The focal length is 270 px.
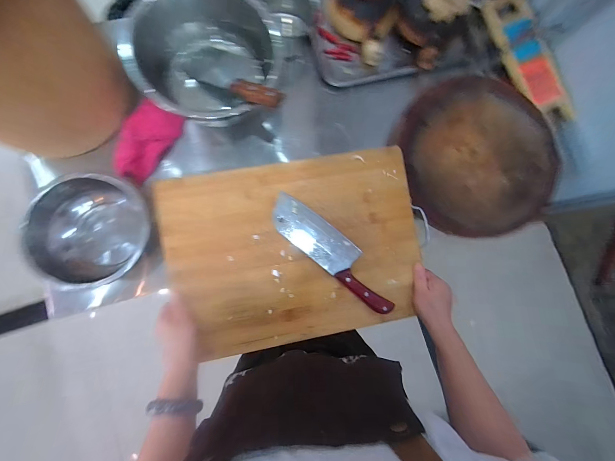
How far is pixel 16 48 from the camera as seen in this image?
1.104 ft

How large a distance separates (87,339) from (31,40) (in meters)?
1.949

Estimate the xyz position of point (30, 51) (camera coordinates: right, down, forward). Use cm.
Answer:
(-36.6, -23.7, 35.0)

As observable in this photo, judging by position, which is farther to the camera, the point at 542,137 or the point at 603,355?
the point at 603,355

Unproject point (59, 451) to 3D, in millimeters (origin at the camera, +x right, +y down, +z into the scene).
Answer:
(-1474, 1315, 1574)

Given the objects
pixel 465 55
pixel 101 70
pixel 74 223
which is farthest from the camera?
pixel 465 55

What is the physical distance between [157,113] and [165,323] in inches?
15.84

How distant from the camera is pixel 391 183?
0.496 meters

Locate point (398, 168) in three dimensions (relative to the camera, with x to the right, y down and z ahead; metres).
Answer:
(0.170, -0.116, 0.498)

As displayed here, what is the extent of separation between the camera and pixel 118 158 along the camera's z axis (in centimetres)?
52.7

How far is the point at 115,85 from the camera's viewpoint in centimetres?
50.3

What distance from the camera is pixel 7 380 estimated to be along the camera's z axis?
4.711 feet

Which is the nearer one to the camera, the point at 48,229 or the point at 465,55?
the point at 48,229

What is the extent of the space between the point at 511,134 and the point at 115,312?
7.409 feet

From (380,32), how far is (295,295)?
62.3cm

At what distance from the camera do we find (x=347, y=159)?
0.494m

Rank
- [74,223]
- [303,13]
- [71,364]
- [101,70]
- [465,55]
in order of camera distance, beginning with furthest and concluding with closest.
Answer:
[71,364] > [465,55] > [303,13] > [74,223] > [101,70]

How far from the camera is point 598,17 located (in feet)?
2.746

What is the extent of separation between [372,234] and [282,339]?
9.84 inches

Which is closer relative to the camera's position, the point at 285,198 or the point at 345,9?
the point at 285,198

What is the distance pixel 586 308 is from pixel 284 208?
203.4cm

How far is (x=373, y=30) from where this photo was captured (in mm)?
614

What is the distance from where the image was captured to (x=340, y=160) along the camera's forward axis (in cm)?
49.3
